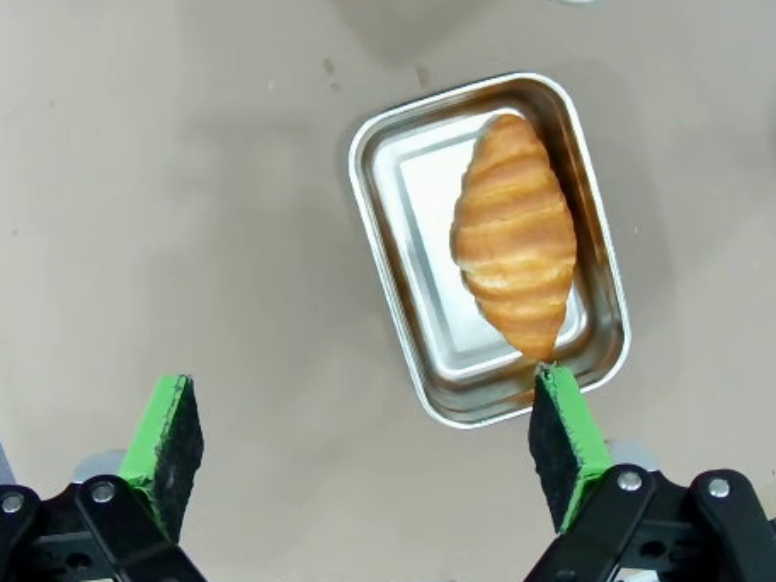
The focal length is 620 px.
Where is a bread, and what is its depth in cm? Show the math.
Pixel: (513, 235)
Opposite edges: (501, 332), (530, 126)
Size in pixels = √((530 − 501)² + (332 − 126)²) = 208 px
Real size ≈ 12.1 cm
Distance = focal length × real size / size in pixels = 620 × 12.1 / 208 = 36.1 cm
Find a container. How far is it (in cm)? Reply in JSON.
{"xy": [410, 154], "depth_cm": 36.8}
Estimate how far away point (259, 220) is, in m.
0.382
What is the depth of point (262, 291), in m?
0.386
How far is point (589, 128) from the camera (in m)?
0.365
